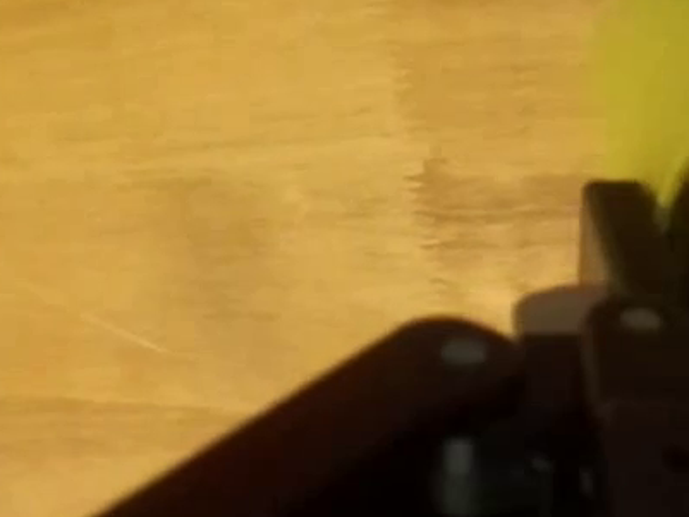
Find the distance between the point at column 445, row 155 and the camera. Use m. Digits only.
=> 0.309
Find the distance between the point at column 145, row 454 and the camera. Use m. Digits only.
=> 0.410
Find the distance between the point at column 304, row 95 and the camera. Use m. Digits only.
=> 0.321
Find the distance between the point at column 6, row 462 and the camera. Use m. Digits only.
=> 0.444
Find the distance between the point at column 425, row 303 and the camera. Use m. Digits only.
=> 0.333
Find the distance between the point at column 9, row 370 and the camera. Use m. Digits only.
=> 0.423
